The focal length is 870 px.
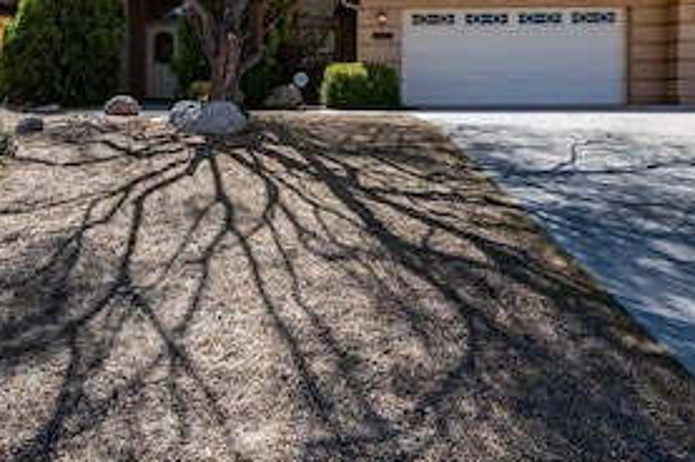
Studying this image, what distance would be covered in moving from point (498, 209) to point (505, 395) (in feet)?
11.4

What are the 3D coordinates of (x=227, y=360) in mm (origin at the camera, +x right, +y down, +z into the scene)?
(-583, 609, 4283)

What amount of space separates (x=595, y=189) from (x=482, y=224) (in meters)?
2.09

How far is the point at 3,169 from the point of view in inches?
317

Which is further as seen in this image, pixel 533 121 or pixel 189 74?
pixel 189 74

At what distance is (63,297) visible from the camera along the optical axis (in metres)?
5.00

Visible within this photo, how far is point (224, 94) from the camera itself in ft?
38.1

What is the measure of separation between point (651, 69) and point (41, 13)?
516 inches

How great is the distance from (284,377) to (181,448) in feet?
2.34

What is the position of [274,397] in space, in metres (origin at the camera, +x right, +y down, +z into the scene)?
(-0.32, 0.72, 3.95)

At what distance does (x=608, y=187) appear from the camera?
27.9 ft

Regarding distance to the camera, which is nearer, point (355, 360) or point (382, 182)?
point (355, 360)

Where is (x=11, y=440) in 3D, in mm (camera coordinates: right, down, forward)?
(-1350, 829, 3568)

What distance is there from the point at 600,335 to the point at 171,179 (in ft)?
14.6

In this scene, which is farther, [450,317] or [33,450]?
[450,317]

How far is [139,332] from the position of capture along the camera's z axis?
4.56 meters

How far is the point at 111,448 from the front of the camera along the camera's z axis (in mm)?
3526

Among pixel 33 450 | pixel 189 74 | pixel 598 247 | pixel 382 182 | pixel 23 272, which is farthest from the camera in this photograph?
pixel 189 74

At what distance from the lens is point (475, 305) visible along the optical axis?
198 inches

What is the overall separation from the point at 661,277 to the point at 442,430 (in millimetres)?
2641

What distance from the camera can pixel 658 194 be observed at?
325 inches

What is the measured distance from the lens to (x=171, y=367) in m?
4.18

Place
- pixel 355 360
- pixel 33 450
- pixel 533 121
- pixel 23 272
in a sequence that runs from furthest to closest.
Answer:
1. pixel 533 121
2. pixel 23 272
3. pixel 355 360
4. pixel 33 450
